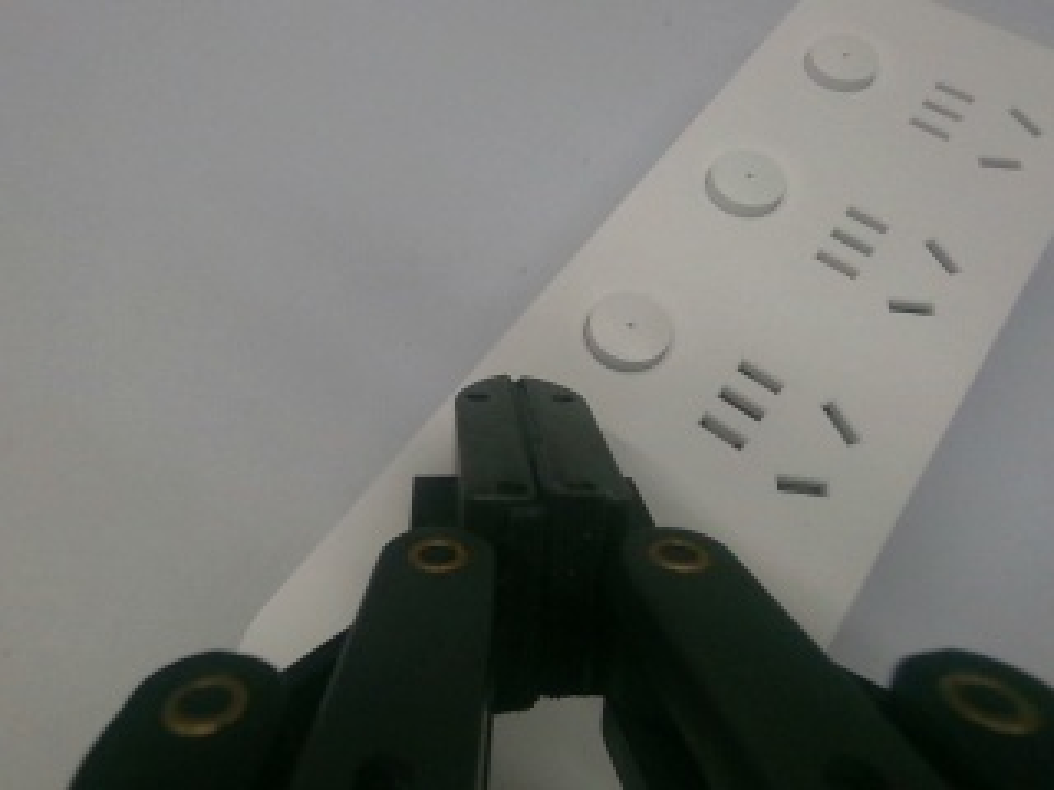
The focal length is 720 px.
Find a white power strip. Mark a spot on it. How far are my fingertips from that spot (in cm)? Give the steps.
Where the fingertips would meet: pixel (490, 436), depth ≈ 11.2 cm
White power strip: pixel (765, 320), depth ≈ 13.2 cm
Ahead = object depth - fingertip depth = 13.2 - 11.2 = 2.0 cm
Right of the fingertips ≈ 5.2 cm
Down from the fingertips ≈ -2.0 cm
Straight-line distance = sqrt(ahead^2 + right^2 + down^2) = sqrt(2.0^2 + 5.2^2 + (-2.0)^2) = 5.9 cm
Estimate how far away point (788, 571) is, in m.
0.111
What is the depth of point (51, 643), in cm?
13.7
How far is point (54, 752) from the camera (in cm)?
12.9
